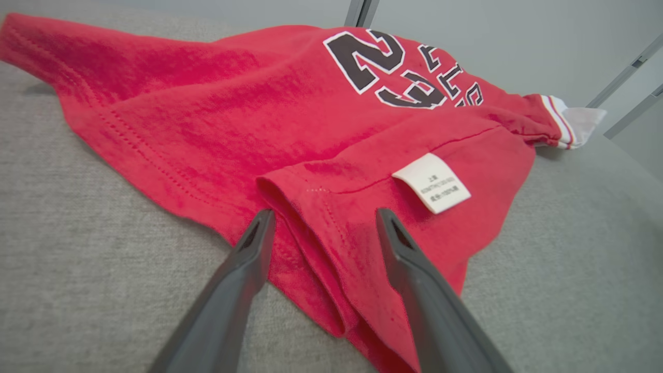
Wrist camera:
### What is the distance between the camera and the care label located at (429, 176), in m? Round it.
Estimated at 0.12 metres.

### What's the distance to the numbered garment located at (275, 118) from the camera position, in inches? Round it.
The numbered garment located at (275, 118) sits about 5 inches away.

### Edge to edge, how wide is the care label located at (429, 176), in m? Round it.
Roughly 0.03 metres.

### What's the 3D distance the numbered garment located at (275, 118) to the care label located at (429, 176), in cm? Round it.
Looks like 9 centimetres.

